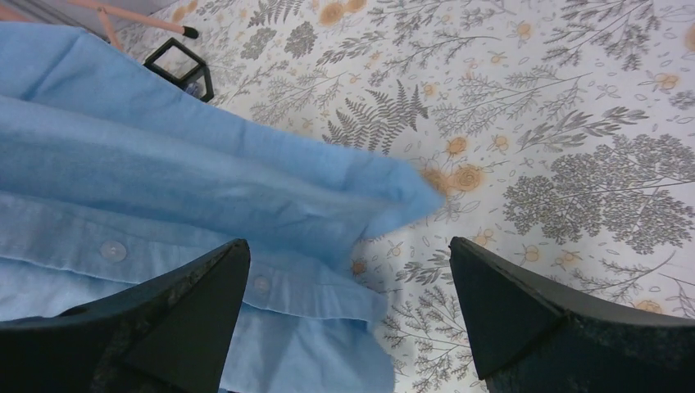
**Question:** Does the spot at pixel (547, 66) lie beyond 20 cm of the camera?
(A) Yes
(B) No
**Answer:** (A)

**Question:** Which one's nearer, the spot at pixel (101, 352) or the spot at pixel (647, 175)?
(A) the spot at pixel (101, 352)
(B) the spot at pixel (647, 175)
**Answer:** (A)

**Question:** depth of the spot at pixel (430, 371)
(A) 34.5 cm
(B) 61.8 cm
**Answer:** (A)

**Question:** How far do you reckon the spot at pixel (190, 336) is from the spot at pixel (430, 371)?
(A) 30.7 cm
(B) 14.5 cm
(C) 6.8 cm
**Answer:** (A)

